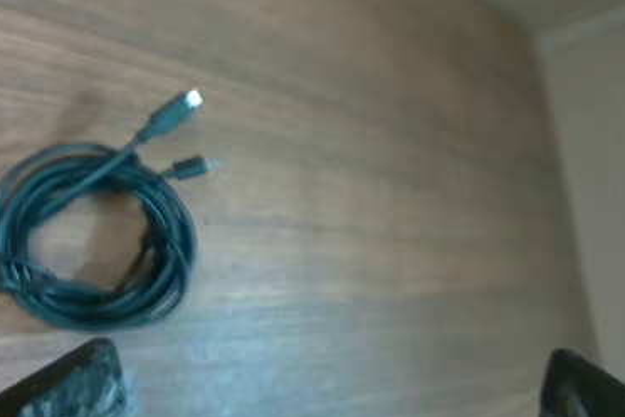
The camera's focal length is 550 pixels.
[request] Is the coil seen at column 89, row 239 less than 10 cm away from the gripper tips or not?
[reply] No.
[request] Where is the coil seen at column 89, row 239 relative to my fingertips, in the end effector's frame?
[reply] Left: 12.6 cm; down: 7.6 cm; forward: 16.3 cm.
